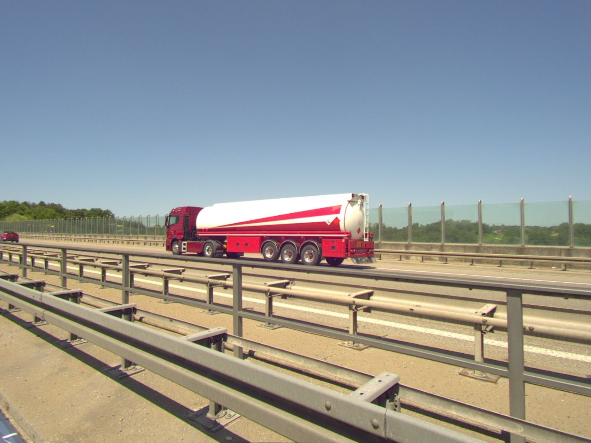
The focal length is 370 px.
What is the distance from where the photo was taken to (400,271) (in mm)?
17284

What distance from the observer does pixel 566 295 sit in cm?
1042

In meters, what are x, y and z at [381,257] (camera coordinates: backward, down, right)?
(-15.60, 1.44, 3.53)

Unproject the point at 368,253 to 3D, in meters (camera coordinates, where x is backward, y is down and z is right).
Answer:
(-15.96, 1.32, 3.09)

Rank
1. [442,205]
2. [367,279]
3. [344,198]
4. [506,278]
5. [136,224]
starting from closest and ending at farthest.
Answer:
[367,279], [506,278], [344,198], [442,205], [136,224]

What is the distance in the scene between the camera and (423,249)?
23118 millimetres

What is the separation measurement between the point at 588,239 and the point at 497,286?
10013 millimetres

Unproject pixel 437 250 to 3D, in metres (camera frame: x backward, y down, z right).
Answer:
(-22.65, 1.67, 8.42)

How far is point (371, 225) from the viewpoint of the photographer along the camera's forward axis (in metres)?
16.1

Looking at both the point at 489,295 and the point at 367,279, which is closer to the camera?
the point at 489,295

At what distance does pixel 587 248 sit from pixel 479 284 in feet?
32.6

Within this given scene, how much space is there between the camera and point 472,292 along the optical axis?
34.1 feet

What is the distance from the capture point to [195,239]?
23.4m

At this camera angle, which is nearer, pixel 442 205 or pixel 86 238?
pixel 442 205

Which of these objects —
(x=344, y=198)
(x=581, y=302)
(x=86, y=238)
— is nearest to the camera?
(x=581, y=302)

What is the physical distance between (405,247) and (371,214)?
2.33 m

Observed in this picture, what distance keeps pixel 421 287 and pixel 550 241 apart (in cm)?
1224

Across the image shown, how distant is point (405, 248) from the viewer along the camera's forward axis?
16.9m

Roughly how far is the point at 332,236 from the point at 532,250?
10.8 meters

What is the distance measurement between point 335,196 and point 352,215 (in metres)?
1.53

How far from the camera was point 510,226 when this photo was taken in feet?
67.6

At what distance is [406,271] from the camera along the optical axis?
17741mm
